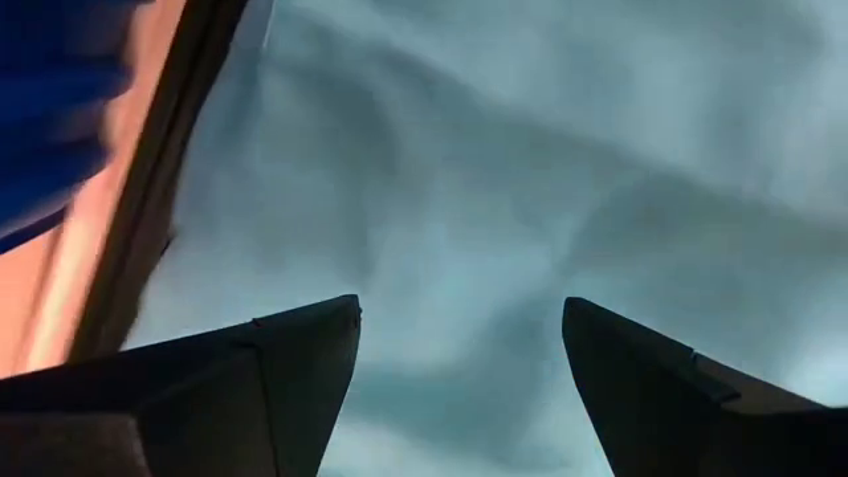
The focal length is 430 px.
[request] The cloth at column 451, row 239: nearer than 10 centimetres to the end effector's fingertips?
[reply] Yes
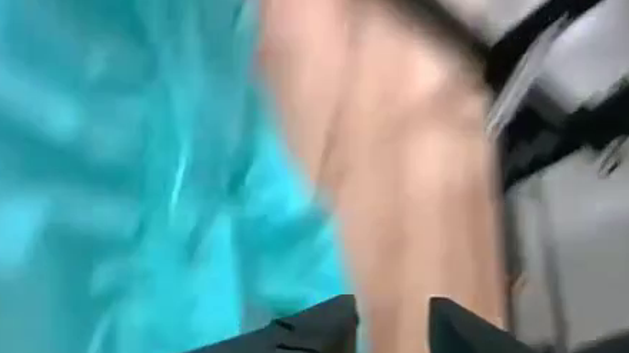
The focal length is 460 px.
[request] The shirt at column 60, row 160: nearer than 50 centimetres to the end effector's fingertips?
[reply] Yes
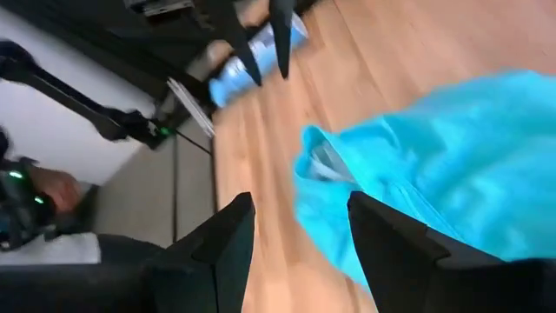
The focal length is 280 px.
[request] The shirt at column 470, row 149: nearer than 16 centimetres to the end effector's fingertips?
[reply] No
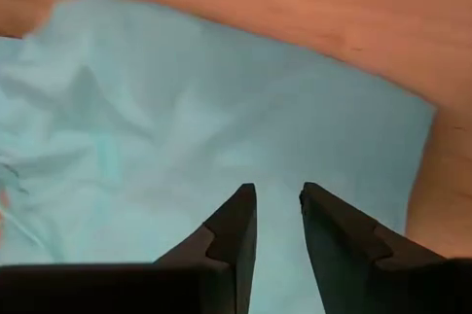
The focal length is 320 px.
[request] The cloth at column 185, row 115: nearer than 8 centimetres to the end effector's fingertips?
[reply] No
